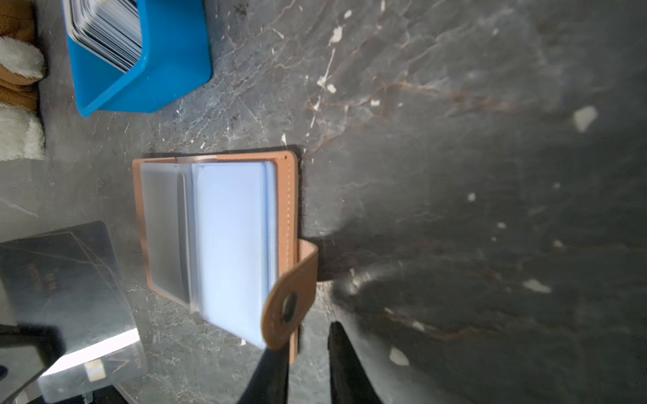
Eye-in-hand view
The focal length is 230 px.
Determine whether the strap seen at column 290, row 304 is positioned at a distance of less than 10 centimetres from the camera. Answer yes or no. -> yes
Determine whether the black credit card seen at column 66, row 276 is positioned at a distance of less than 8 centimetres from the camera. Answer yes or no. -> no
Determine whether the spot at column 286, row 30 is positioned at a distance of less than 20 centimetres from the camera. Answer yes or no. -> yes
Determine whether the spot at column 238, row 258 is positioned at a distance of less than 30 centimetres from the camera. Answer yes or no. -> yes
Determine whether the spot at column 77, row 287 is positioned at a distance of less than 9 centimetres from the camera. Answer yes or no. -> no
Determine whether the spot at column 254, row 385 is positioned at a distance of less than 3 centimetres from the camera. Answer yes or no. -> no
